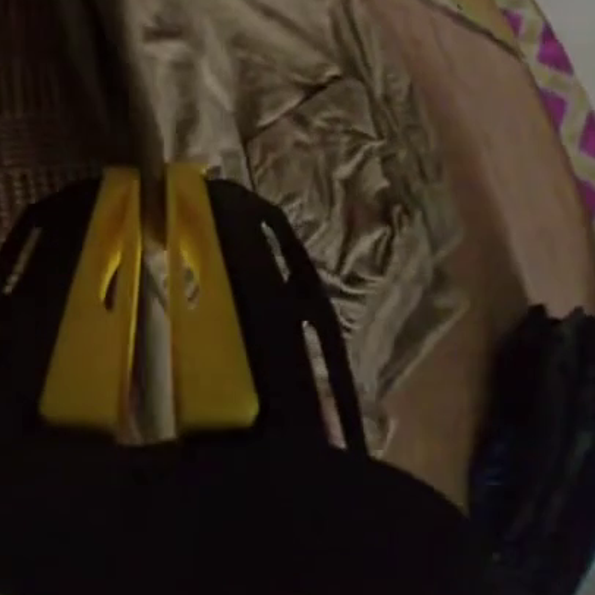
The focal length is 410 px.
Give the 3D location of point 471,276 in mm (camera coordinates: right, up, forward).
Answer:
(246, 18, 590)

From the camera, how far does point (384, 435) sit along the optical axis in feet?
1.295

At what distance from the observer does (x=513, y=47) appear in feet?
4.591

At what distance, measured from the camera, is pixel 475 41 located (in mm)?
986

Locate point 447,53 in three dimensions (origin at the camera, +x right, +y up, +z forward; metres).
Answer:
(0.348, 0.468, 0.770)

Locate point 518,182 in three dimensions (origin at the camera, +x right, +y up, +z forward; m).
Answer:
(0.504, 0.213, 0.876)

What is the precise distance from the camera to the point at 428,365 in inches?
18.56

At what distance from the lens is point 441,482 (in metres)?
0.470

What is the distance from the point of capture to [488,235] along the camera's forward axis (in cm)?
67.1

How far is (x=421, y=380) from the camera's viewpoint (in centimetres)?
45.8

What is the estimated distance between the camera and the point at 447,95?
0.693 metres

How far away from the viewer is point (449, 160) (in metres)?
0.616
